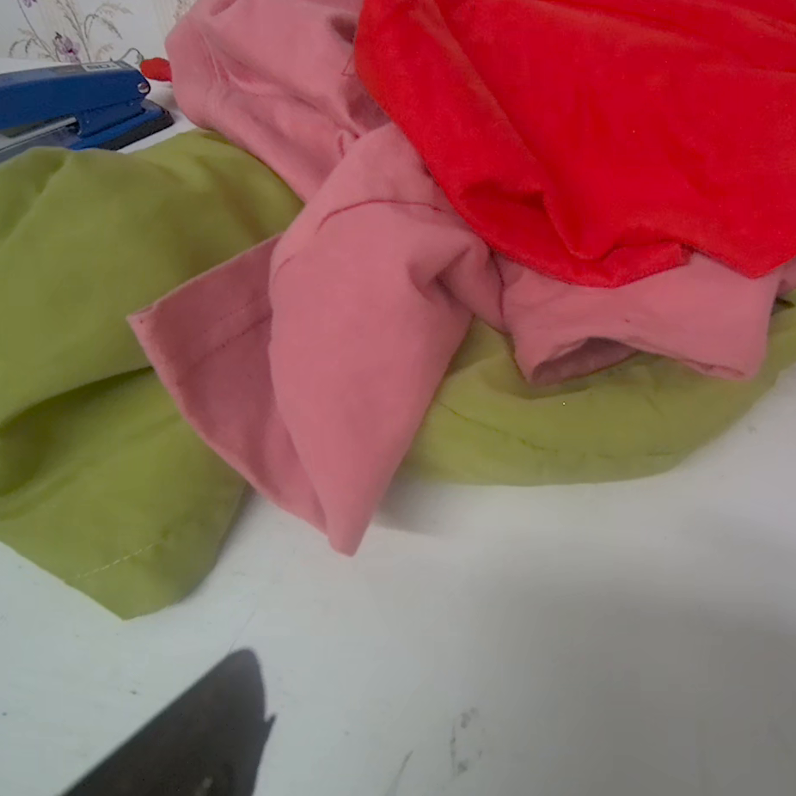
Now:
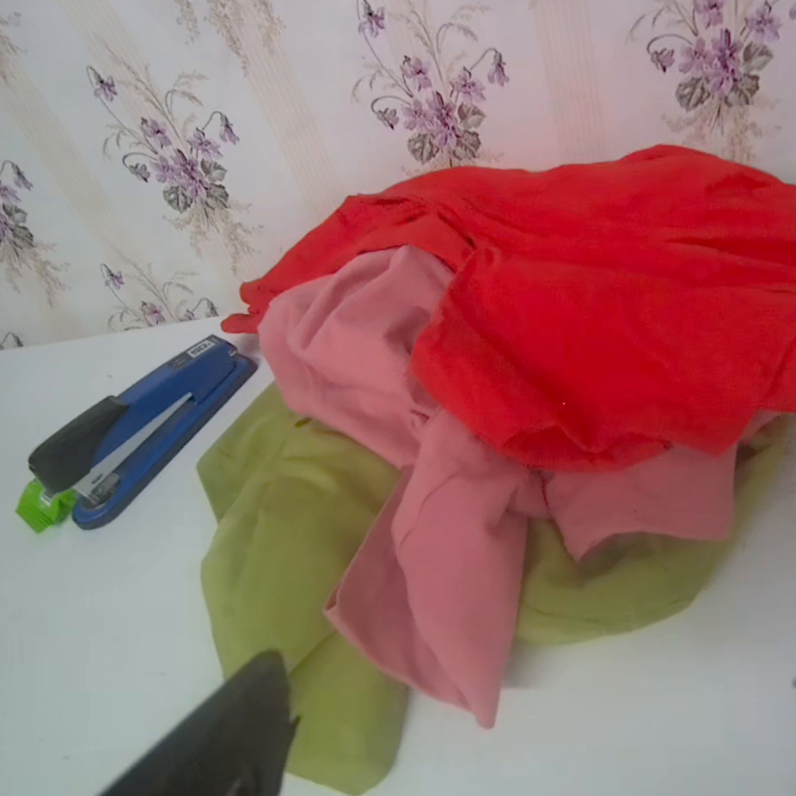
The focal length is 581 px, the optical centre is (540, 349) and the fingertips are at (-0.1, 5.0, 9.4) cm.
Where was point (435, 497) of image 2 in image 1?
[345, 215]
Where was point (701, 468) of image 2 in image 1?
[731, 289]
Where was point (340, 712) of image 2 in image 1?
[128, 488]
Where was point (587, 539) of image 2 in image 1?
[552, 341]
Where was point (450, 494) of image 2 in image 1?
[368, 216]
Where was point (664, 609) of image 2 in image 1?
[639, 460]
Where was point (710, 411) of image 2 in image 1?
[761, 214]
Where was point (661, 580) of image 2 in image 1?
[644, 420]
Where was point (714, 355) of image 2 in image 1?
[782, 145]
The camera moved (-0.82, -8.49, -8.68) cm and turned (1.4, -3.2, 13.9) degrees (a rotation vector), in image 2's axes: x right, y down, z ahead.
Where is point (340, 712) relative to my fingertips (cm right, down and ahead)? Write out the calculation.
Match in image 1: (128, 488)
Lens distortion: small, but non-square pixels can throw off triangulation
Depth: about 26.3 cm
Right of the camera: about -9.1 cm
Down from the camera: about 15.4 cm
From the fingertips = (right, down, depth) - fingertips = (-9.1, 15.4, 26.3) - (-0.1, 5.0, 9.4) = (-9.0, 10.4, 16.9) cm
Between the fingers? no
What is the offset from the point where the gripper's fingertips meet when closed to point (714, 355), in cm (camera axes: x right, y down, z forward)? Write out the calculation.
Match in image 1: (782, 145)
Lens distortion: small
Corrected for the turn = (782, 145) rotated by (-1.4, 3.2, -13.9) degrees = (762, 100)
Shift in y = 100 - 355 = -255 px
Pixels from centre = 100 - 349 = -249 px
Depth = (focal length * move down - pixels from centre * move ahead) / shift = (581 * (-8.49) - (-249) * (-8.68)) / (-255) = (-4932.69 - 2161.32) / (-255) = -7094.01 / (-255) = 27.8 cm
Right of the camera = (x - centre x) * depth / focal length = (714 - 540) * 27.8 / 581 = 8.3 cm
Down from the camera = (y - centre y) * depth / focal length = (355 - 349) * 27.8 / 581 = 0.3 cm
From the fingertips = (right, down, depth) - fingertips = (8.3, 0.3, 27.8) - (-0.1, 5.0, 9.4) = (8.4, -4.7, 18.4) cm
Between the fingers? no
